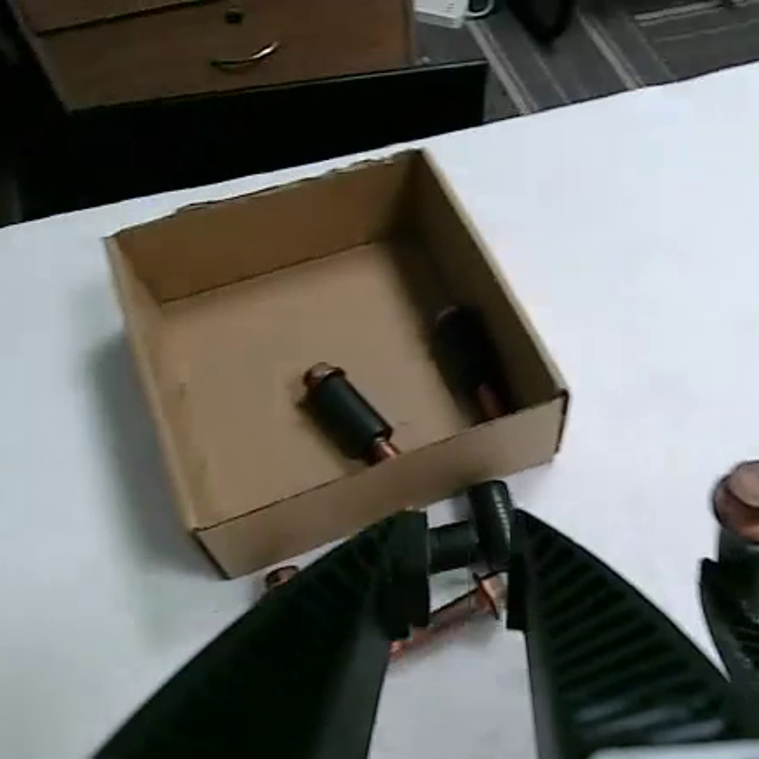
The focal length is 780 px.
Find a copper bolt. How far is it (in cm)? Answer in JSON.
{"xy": [756, 500], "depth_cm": 17.0}
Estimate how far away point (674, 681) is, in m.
0.09
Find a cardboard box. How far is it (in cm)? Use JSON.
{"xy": [335, 268], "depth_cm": 39.3}
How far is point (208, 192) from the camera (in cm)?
42.4
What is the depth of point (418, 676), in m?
0.29
